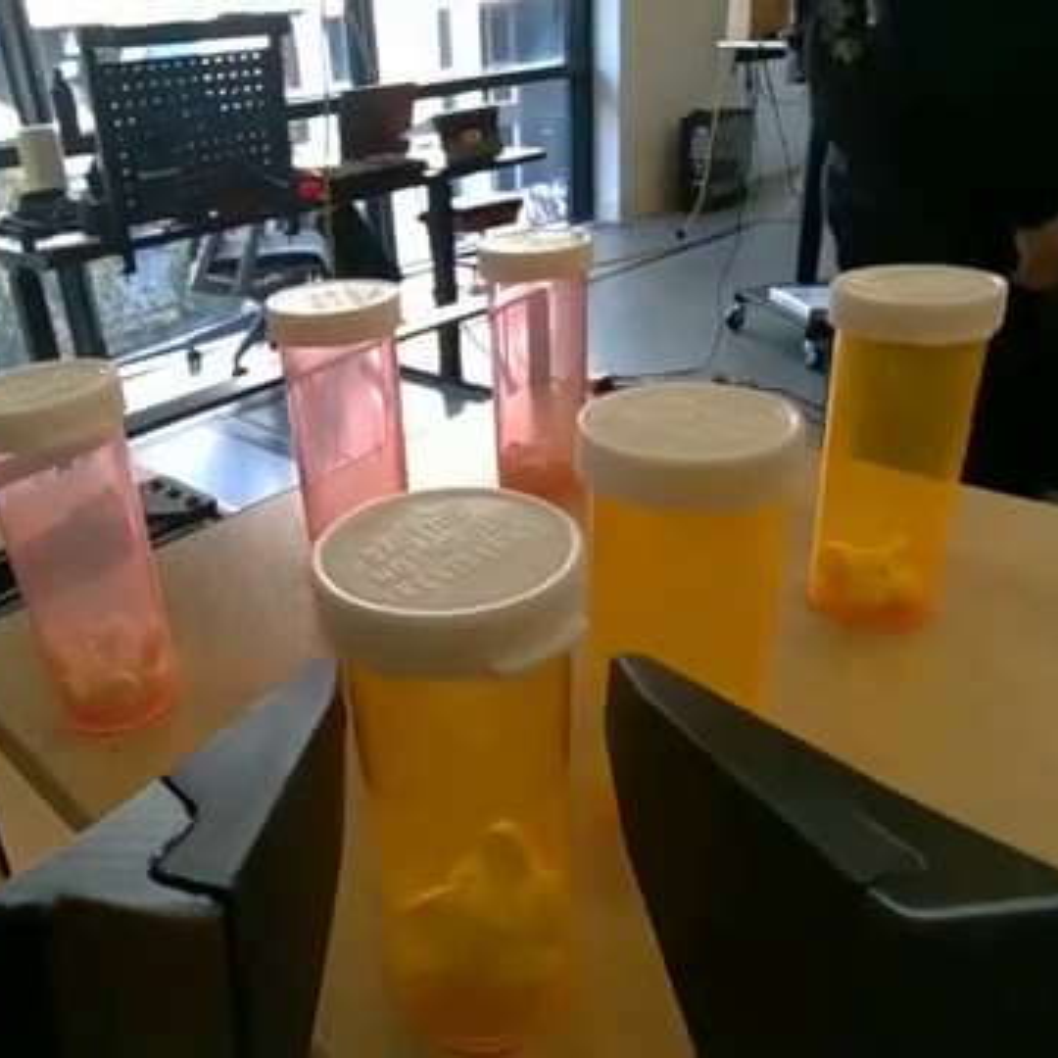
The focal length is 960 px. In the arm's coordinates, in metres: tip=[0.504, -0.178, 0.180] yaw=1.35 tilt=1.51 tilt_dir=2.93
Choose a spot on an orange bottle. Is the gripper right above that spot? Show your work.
Orange bottle: at (456, 750)
Where the gripper would land: (493, 692)
Error right in the image: about -0.005 m
Error up in the image: about -0.016 m
Image right, in the arm's axes = (cos(yaw), sin(yaw)) = (cos(1.35), sin(1.35)) = (0.219, 0.976)
Image up, in the arm's axes = (-sin(yaw), cos(yaw)) = (-0.976, 0.219)
Move = error right * image right + error up * image up = -0.005 * (0.219, 0.976) + (-0.016) * (-0.976, 0.219) = (0.015, -0.008) m
Goal = tip + move = (0.504, -0.178) + (0.015, -0.008) = (0.519, -0.186) m
Length of the move = sqrt(0.015^2 + (-0.008)^2) = 0.017 m
Lined up (within 0.02 m)? 0.017 < 0.02, so yes
